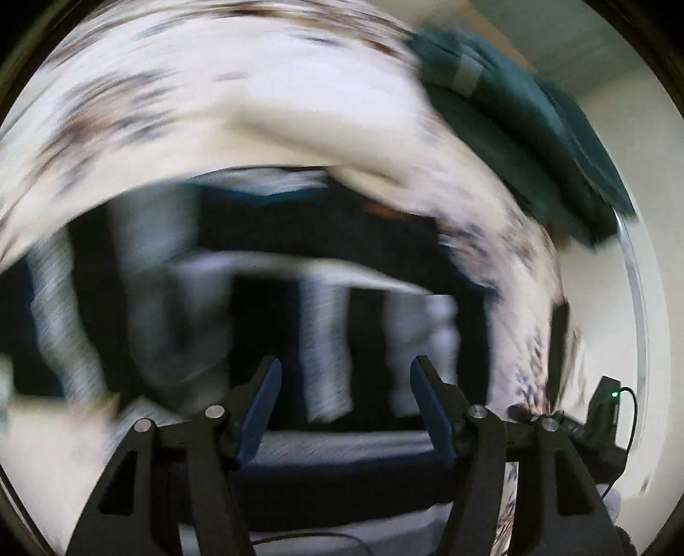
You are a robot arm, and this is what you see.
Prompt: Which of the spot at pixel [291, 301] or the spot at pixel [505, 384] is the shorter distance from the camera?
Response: the spot at pixel [291, 301]

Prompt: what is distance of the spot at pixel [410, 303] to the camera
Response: 30.4 cm

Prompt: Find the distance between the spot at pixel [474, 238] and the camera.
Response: 39.9 cm

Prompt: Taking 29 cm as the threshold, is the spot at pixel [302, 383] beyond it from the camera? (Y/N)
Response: N

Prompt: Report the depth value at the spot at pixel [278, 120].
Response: 25.6 cm

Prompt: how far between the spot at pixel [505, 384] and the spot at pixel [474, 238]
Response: 25.7 cm

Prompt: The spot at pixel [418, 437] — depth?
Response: 26.3 cm

